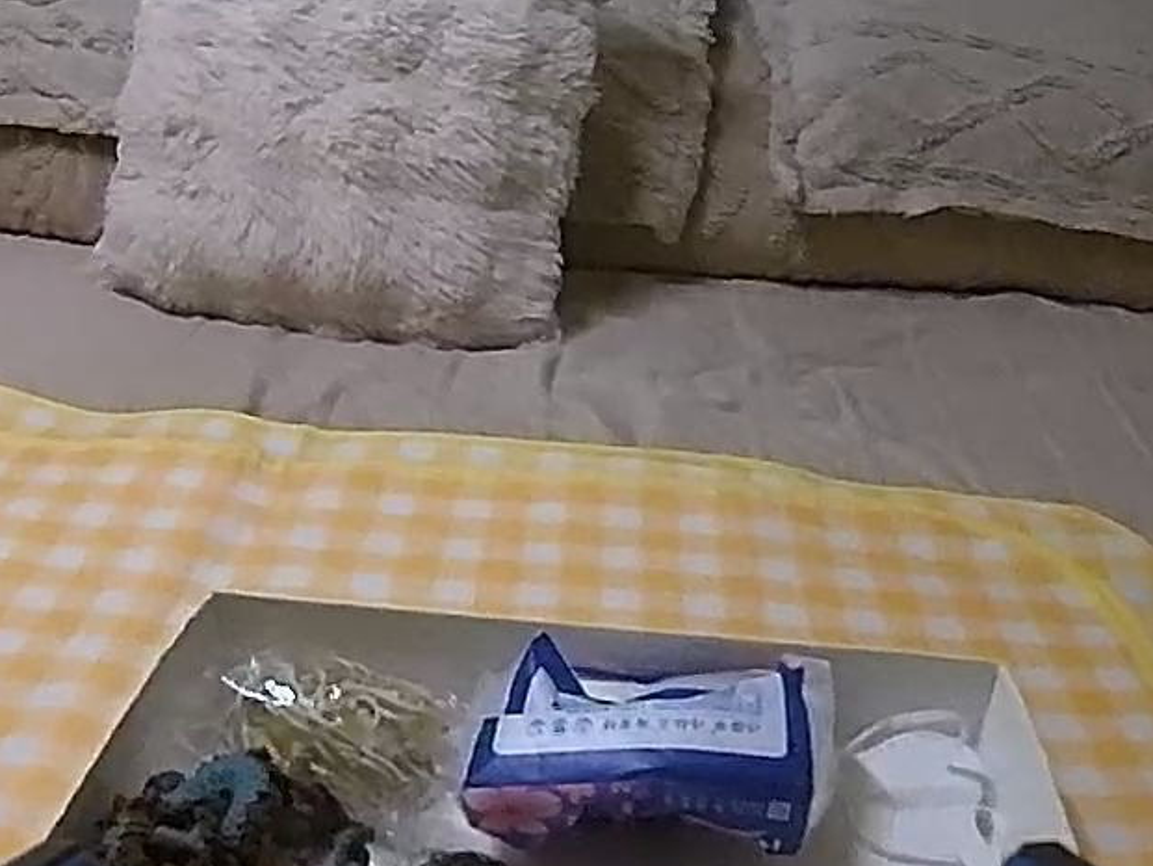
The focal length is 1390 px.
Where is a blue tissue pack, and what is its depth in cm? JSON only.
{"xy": [732, 751], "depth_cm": 43.6}
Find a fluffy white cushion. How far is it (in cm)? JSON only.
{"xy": [361, 64], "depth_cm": 90.9}
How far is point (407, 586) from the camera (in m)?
0.64
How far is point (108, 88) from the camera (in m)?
1.03
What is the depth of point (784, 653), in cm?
52.1
